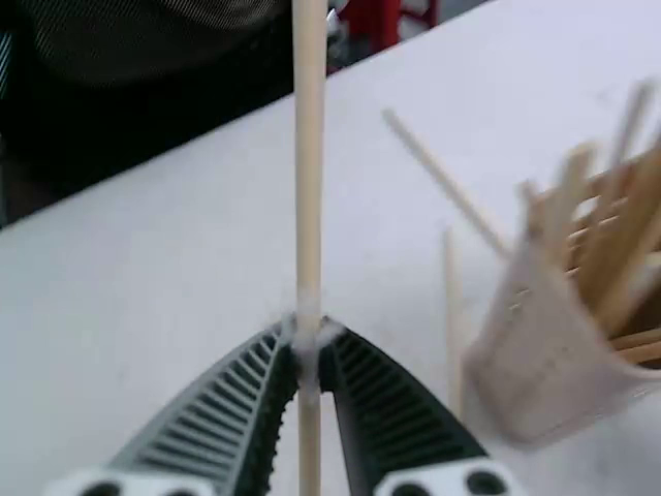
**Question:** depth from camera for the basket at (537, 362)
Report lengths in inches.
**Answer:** 8.3 inches or so.

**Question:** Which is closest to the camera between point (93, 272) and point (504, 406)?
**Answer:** Looks like point (504, 406).

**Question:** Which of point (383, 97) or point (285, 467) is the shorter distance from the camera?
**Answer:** Point (285, 467) is nearer.

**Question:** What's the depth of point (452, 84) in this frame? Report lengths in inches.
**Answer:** About 17.2 inches from the camera.

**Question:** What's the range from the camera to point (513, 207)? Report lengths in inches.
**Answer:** Point (513, 207) sits about 14.3 inches away.

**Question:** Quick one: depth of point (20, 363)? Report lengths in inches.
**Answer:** About 14.0 inches from the camera.

